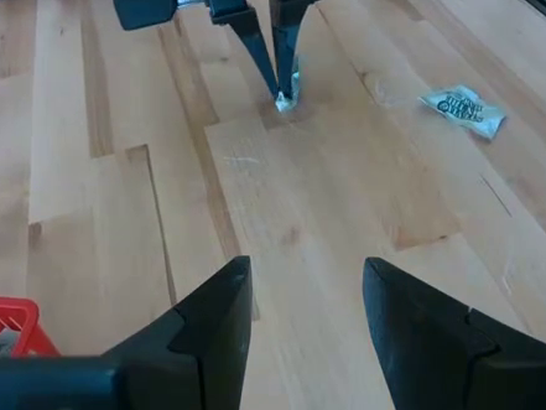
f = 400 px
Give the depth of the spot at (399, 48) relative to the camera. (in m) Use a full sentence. The distance from the camera to the spot at (399, 48) comes out to 0.340 meters.
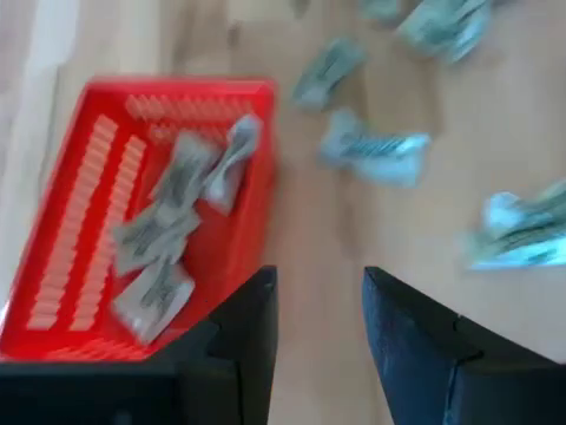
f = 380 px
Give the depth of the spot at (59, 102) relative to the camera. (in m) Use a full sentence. The distance from the camera to the spot at (59, 102) comes out to 0.292 meters.
